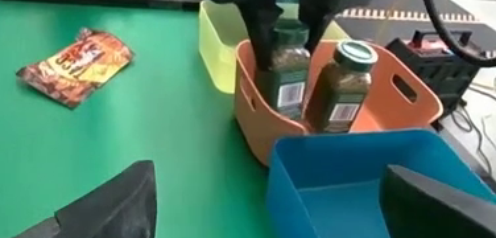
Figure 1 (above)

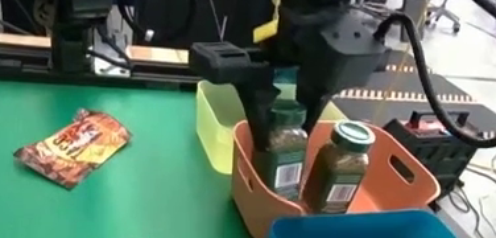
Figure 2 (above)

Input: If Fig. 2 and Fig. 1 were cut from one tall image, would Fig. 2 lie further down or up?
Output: Up
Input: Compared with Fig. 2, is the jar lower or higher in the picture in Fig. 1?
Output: Higher
